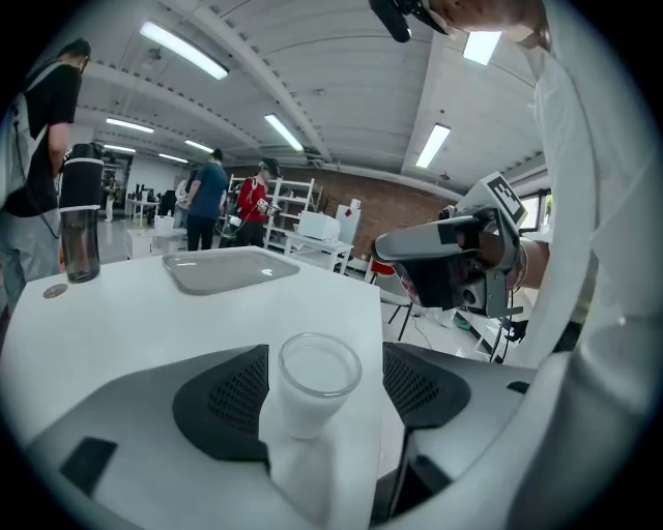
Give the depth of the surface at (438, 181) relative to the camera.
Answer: 10.7 ft.
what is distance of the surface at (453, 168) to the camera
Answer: 8.1 ft.
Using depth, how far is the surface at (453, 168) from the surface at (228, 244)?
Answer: 14.1 ft.
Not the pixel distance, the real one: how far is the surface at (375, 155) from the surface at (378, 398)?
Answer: 13.9 ft.
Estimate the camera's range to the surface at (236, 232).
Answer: 5.4 ft.
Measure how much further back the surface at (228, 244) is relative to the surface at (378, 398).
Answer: 5.1 ft.
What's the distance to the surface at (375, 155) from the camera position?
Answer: 10.5 ft.
